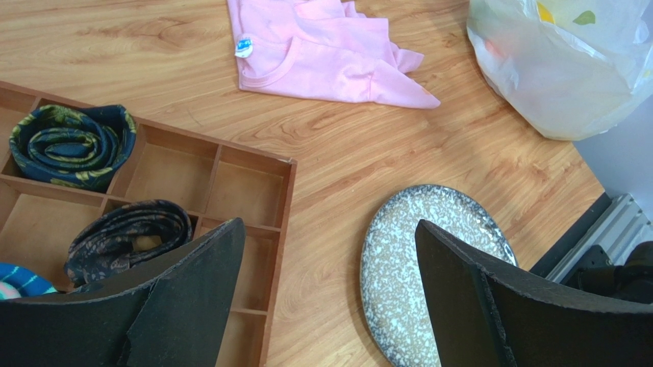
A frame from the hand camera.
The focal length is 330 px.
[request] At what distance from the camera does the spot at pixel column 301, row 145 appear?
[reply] about 45.7 cm
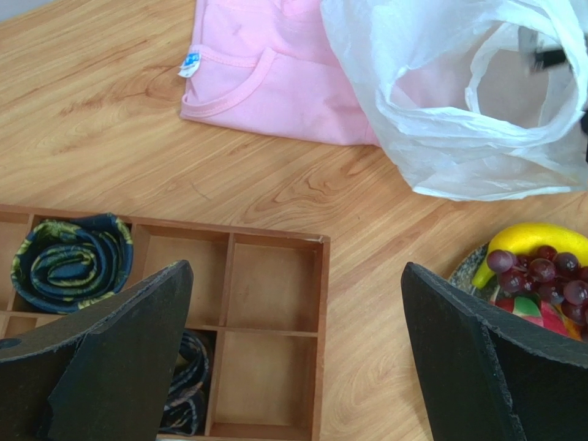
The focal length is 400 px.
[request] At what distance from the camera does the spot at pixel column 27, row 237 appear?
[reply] about 32.4 cm
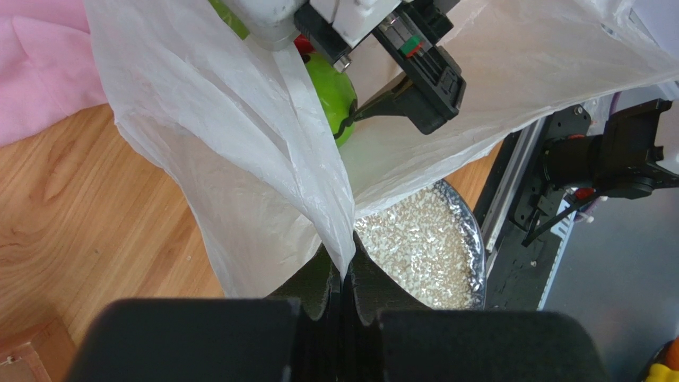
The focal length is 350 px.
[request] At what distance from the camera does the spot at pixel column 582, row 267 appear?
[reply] about 48.4 cm
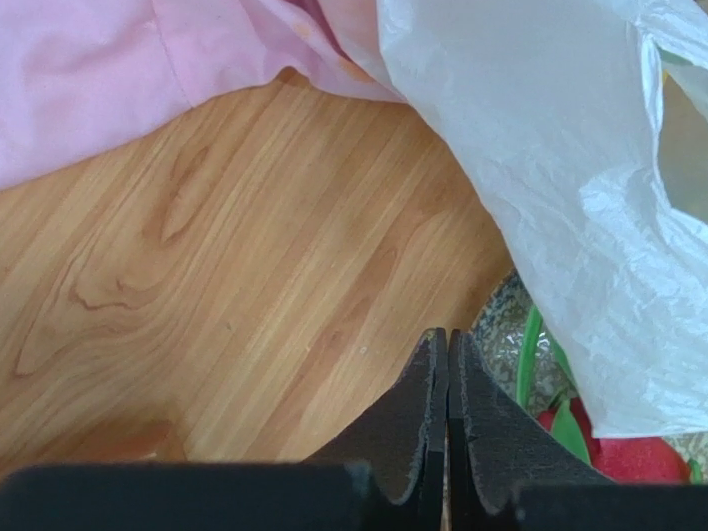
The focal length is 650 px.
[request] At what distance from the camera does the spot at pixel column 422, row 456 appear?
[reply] about 7.9 cm
